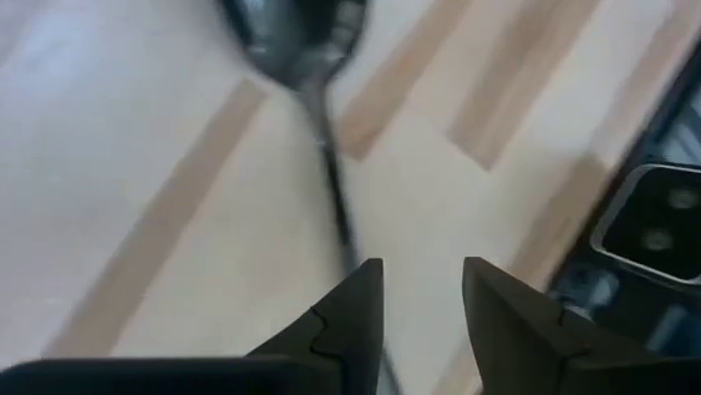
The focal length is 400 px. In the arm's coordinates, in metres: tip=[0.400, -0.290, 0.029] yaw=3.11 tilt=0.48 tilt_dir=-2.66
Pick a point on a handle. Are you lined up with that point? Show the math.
Handle: at (340, 214)
Going straight down, the gripper lands at: (383, 251)
Error right in the image ≈ -0.015 m
Error up in the image ≈ 0.014 m
Image right, in the arm's axes = (cos(yaw), sin(yaw)) = (cos(3.11), sin(3.11)) = (-1.000, 0.032)
Image up, in the arm's axes = (-sin(yaw), cos(yaw)) = (-0.032, -1.000)
Move = error right × image right + error up × image up = -0.015 × (-1.000, 0.032) + 0.014 × (-0.032, -1.000) = (0.015, -0.014) m
New position = tip + move = (0.400, -0.290) + (0.015, -0.014) = (0.415, -0.304) m
Distance to move = √(0.015² + (-0.014)²) = 0.021 m
Lined up (within 0.02 m)? 0.021 ≥ 0.02, so no
